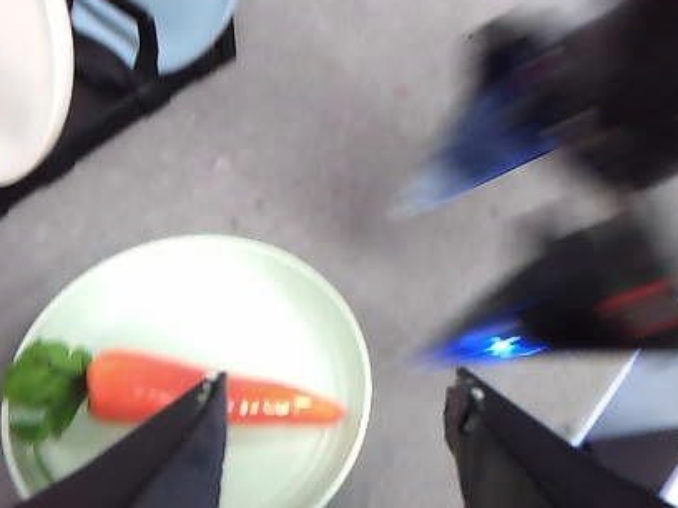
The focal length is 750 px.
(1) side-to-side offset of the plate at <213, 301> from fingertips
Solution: Looks like 7.9 cm to the left.
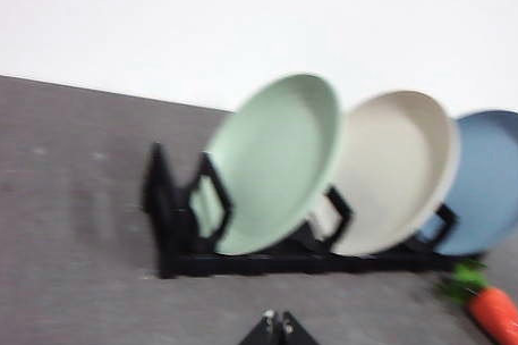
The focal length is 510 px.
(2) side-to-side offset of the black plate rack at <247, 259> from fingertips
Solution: Looks like 3.0 cm to the left.
